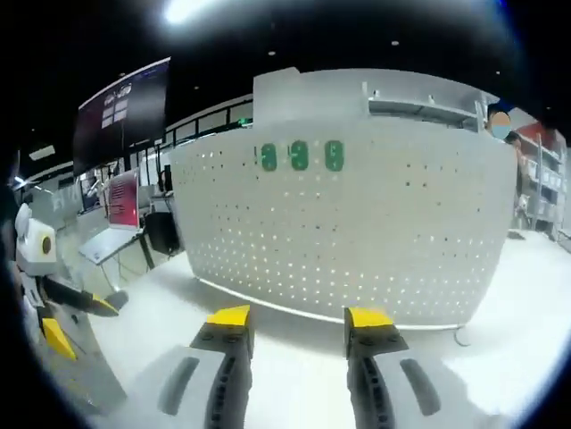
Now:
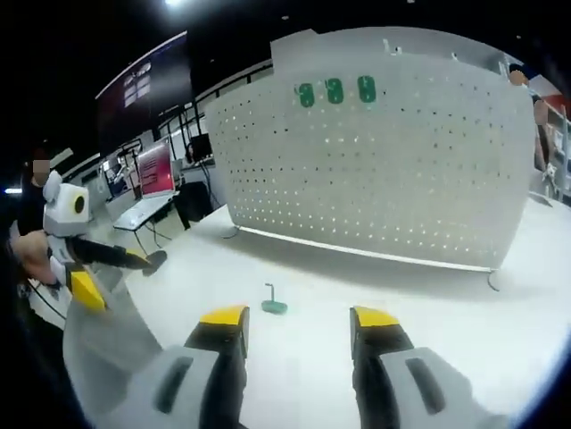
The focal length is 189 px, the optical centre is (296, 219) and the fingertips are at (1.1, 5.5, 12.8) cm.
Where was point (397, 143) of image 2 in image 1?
[364, 212]
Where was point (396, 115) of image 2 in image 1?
[365, 184]
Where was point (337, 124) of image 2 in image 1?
[300, 193]
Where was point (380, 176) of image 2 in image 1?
[343, 247]
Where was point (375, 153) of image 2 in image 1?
[340, 223]
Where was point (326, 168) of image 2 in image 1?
[287, 235]
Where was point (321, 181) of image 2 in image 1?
[281, 247]
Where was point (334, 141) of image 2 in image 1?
[295, 210]
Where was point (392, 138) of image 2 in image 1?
[359, 208]
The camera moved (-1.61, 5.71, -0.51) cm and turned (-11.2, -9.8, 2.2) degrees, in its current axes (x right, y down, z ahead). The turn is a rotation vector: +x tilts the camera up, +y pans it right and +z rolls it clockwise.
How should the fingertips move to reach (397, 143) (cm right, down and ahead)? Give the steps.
Same point in image 1: (364, 212)
Lens distortion: too large to triangulate
Estimated depth: about 24.3 cm
Right of the camera: about 15.5 cm
Down from the camera: about -11.7 cm
Offset = (right, down, depth) - fingertips = (15.5, -11.7, 24.3) - (1.1, 5.5, 12.8) = (14.4, -17.2, 11.5) cm
Would closing now pinch that exact spot? no
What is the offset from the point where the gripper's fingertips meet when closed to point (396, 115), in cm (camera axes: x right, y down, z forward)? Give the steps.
Same point in image 1: (365, 184)
Lens distortion: too large to triangulate
Estimated depth: about 22.1 cm
Right of the camera: about 14.9 cm
Down from the camera: about -15.4 cm
Offset = (right, down, depth) - fingertips = (14.9, -15.4, 22.1) - (1.1, 5.5, 12.8) = (13.8, -20.9, 9.3) cm
Would closing now pinch that exact spot? no
